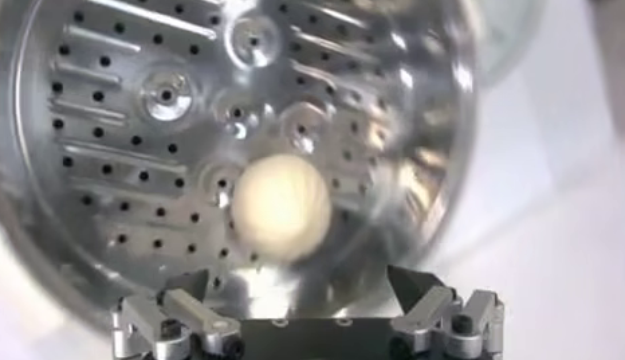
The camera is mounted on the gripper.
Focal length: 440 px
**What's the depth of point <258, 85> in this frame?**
31.6 cm.

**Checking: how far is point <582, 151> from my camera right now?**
66.8 cm.

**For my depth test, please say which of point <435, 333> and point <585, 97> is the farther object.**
Point <585, 97>.

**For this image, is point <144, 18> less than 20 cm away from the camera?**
No.

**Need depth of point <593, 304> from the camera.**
46.0 cm.

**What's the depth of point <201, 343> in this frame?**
14.8 cm.

